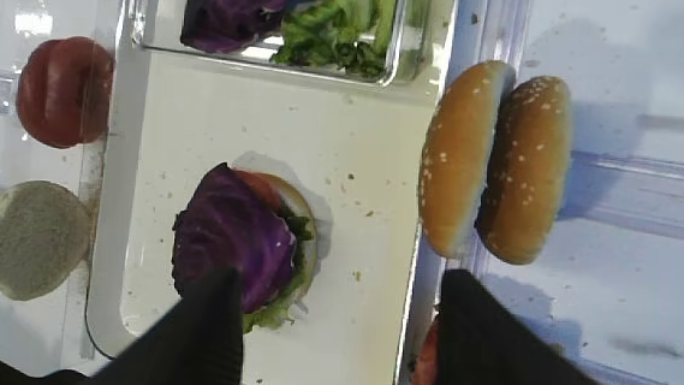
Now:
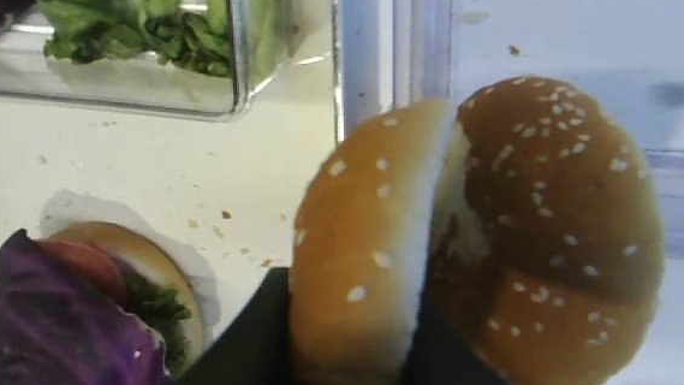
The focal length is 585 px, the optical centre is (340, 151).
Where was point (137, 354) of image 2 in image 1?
[278, 244]
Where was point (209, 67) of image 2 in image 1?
[368, 70]
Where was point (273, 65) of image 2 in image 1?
[405, 73]
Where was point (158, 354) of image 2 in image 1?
[290, 248]
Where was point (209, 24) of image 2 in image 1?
[373, 48]
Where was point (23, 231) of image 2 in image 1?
[225, 163]
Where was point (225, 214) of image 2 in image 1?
[350, 176]
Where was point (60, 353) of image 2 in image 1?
[232, 233]
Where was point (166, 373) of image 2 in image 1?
[291, 265]
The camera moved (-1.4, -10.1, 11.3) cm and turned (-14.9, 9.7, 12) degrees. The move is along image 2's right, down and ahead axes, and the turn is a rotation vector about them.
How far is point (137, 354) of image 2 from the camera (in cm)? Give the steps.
Same point in image 1: (278, 244)
Lens distortion: small
Without the rotation = (278, 244) rotated by (14.9, -9.7, -12) degrees = (182, 114)
Disparity in y = 114 − 354 = -240 px
Pixels from centre = 114 − 151 = -37 px
Depth = (focal length × move down − pixels from centre × move ahead) / disparity = (585 × (-10.1) − (-37) × 11.3) / (-240) = (-5908.5 − (-418.1)) / (-240) = -5490.4 / (-240) = 22.9 cm
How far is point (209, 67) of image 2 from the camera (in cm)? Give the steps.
Same point in image 1: (368, 70)
Lens distortion: small
Without the rotation = (368, 70) rotated by (14.9, -9.7, -12) degrees = (231, -89)
Disparity in y = -89 − 67 = -156 px
Pixels from centre = -89 − 151 = -240 px
Depth = (focal length × move down − pixels from centre × move ahead) / disparity = (585 × (-10.1) − (-240) × 11.3) / (-156) = (-5908.5 − (-2712)) / (-156) = -3196.5 / (-156) = 20.5 cm
